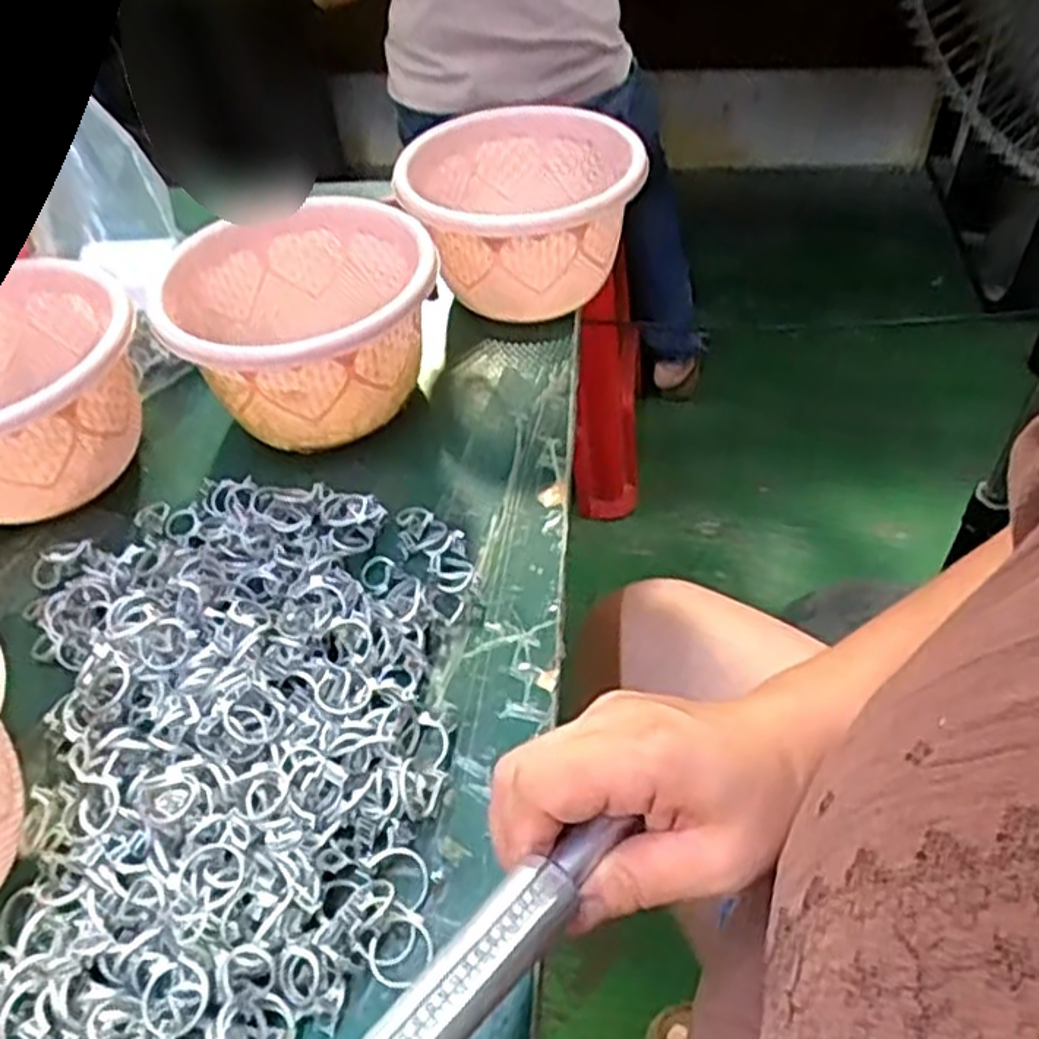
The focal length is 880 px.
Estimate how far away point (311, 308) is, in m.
0.445
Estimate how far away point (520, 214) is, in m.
0.501
